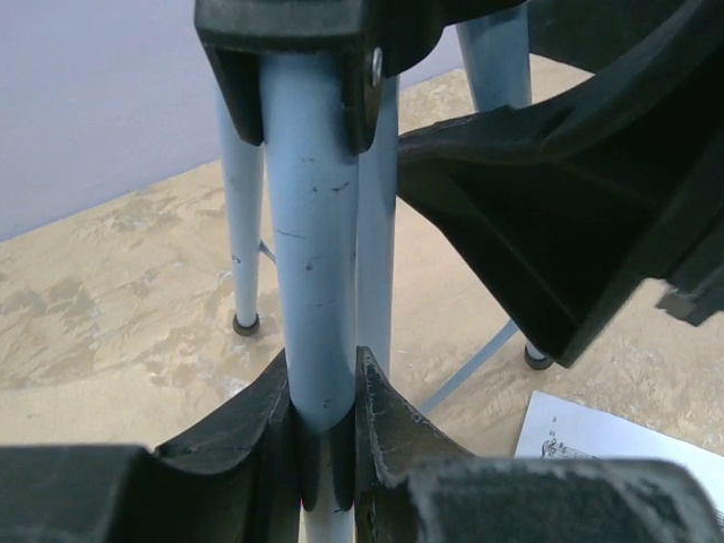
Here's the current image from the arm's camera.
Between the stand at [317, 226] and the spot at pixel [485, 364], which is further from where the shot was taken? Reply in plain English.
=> Looks like the spot at pixel [485, 364].
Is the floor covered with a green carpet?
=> No, it's a beige, mottled floor.
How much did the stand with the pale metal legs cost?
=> The photo doesn't show what the stand cost, so I can't tell.
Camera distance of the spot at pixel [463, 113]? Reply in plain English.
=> Maybe 49.8 centimeters.
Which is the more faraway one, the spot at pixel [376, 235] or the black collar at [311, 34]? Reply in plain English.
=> The spot at pixel [376, 235], I'd say.
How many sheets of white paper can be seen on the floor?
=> There is one sheet of white paper on the floor.
